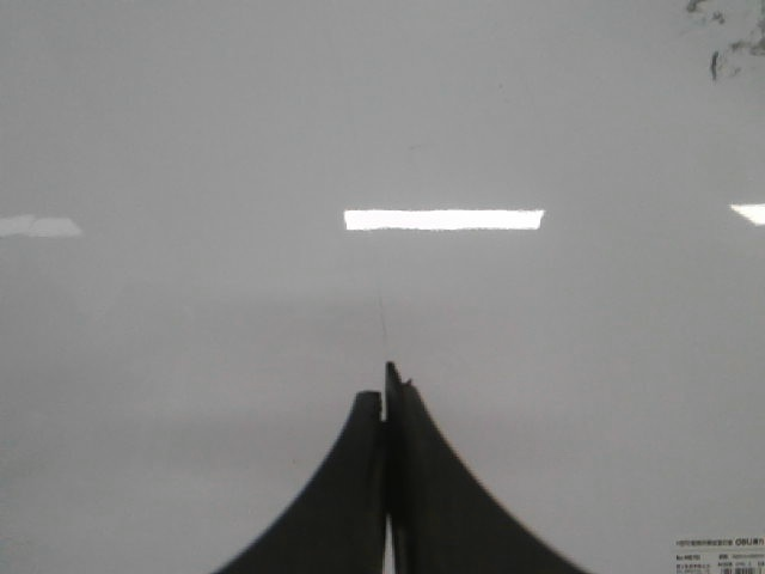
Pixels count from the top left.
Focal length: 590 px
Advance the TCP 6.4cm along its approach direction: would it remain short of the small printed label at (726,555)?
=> Yes.
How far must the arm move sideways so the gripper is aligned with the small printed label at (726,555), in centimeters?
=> 17.8cm right.
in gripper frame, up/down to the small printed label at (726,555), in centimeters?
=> 17.7cm down.
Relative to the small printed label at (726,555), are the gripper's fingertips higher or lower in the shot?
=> Higher.
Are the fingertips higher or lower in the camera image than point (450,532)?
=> Higher.
